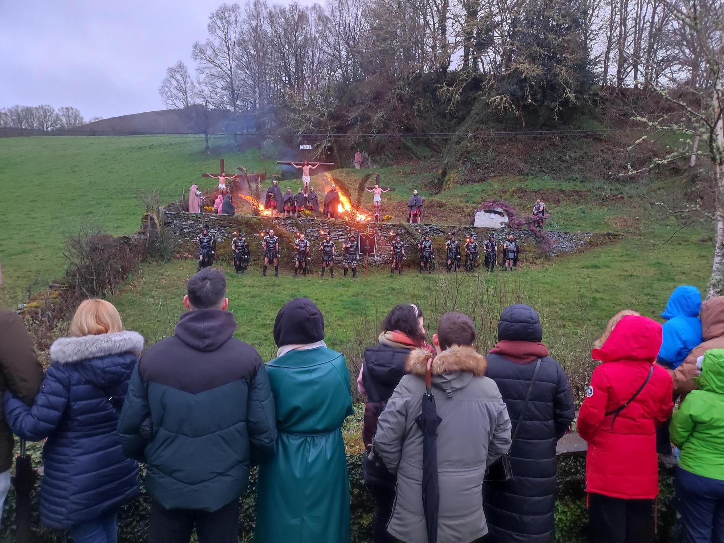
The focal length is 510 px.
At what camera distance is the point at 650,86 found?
8847 mm

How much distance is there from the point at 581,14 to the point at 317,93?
56.9 feet

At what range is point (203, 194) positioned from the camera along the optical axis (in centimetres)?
2759

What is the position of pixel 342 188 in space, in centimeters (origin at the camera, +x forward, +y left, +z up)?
(2356, 92, 388)

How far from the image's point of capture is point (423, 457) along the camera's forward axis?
228cm

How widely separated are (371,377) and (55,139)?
184 feet

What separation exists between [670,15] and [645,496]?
1167cm

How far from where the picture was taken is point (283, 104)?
40.0 metres

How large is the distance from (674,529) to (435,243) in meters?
15.2

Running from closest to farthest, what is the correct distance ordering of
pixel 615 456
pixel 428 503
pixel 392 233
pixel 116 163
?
pixel 428 503 < pixel 615 456 < pixel 392 233 < pixel 116 163

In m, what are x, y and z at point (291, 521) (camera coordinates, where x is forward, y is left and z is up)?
(2.40, 0.33, -1.19)

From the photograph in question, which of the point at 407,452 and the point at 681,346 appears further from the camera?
the point at 681,346

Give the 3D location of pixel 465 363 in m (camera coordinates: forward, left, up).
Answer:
(2.28, -0.47, -0.42)

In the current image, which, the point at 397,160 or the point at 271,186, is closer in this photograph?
the point at 271,186

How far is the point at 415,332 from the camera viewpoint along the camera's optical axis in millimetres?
2709

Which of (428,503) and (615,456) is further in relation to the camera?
(615,456)

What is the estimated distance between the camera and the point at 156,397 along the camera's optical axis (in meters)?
2.19

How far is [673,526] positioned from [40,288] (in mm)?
16173

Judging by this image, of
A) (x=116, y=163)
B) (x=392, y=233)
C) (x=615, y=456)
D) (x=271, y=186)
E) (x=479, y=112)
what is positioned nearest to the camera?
(x=615, y=456)

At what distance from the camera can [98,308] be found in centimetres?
250

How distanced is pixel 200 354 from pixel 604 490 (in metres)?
2.20

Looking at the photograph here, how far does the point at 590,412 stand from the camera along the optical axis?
2.60 meters

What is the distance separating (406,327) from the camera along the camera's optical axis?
270cm
